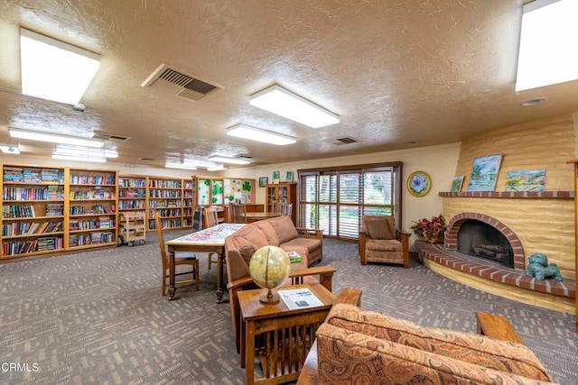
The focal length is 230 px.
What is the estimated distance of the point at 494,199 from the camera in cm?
347

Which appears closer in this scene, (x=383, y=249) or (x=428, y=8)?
(x=428, y=8)

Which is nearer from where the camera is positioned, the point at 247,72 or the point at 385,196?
the point at 247,72

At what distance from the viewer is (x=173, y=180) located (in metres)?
8.55

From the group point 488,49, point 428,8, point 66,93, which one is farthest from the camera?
point 66,93

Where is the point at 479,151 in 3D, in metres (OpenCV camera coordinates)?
(3.21, -0.69, 3.95)

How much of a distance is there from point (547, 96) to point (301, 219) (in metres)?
5.78

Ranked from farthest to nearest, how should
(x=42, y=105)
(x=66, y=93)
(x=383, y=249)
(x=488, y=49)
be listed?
(x=383, y=249), (x=42, y=105), (x=66, y=93), (x=488, y=49)

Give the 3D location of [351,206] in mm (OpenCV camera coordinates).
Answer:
(1681, 387, 6270)

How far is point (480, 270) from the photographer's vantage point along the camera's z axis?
127 inches

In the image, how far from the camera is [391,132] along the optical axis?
3.89m

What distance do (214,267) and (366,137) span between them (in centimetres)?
361

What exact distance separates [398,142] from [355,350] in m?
4.58

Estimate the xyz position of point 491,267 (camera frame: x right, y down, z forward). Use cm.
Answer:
(286, 106, 330)

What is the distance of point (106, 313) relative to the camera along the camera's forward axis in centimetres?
261

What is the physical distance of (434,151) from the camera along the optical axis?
499cm

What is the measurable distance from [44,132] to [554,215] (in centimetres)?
745

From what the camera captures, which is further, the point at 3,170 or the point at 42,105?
the point at 3,170

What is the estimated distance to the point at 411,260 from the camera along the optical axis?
4.71m

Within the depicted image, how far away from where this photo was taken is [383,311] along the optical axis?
2643 millimetres

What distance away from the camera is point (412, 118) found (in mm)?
3129

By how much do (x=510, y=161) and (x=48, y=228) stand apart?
28.6 ft

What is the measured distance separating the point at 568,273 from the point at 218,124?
487cm
